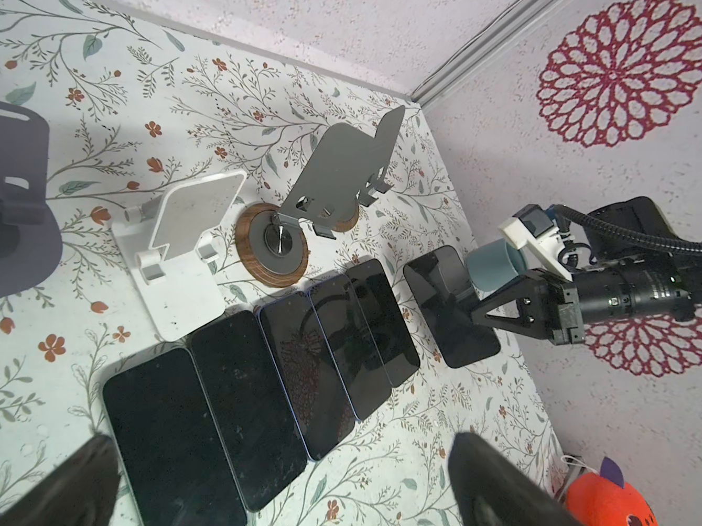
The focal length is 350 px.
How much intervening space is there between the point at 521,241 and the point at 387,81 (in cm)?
45.5

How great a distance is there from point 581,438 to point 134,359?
2.607 ft

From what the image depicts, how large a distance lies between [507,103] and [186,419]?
766 mm

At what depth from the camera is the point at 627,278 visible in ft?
1.49

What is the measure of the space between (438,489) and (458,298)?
0.23 meters

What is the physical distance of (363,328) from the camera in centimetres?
43.4

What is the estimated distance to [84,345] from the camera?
0.23 meters

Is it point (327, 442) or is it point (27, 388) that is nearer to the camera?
point (27, 388)

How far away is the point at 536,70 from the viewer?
2.340ft

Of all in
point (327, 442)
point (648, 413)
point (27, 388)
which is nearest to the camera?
point (27, 388)

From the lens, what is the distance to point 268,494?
0.29 metres

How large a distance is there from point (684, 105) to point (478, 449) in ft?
2.41

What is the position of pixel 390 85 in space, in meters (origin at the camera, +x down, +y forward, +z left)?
(-0.355, 0.767, -0.076)

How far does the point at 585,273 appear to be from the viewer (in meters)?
0.46

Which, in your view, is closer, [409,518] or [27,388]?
[27,388]

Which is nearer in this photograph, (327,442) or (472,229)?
(327,442)

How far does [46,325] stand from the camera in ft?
0.72

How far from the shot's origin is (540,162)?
729 millimetres

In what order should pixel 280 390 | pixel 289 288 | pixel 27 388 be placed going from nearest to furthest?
pixel 27 388 → pixel 280 390 → pixel 289 288

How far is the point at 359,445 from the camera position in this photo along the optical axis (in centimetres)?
38.8

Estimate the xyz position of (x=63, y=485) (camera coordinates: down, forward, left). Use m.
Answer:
(0.044, 0.065, 0.060)

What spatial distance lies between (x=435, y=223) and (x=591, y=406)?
41.9 cm

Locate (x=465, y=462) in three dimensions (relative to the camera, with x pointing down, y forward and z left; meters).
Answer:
(0.045, 0.092, -0.026)
